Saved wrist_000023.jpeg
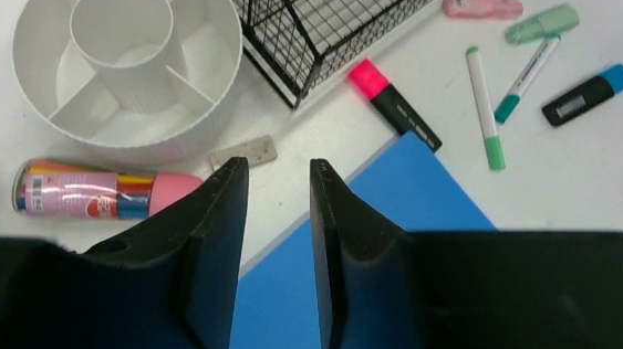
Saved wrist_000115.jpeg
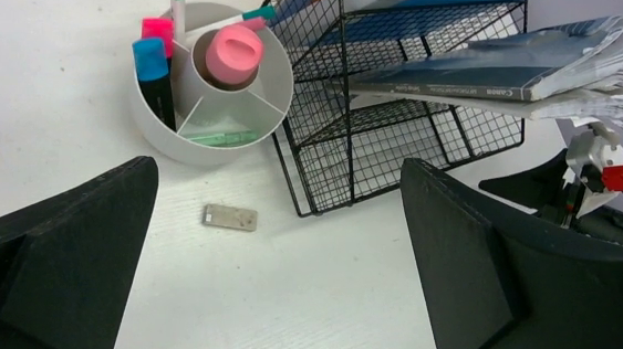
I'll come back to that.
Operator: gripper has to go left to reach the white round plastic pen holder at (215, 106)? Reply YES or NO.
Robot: YES
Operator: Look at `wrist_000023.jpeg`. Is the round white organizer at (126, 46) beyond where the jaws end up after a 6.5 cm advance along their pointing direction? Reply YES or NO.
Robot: YES
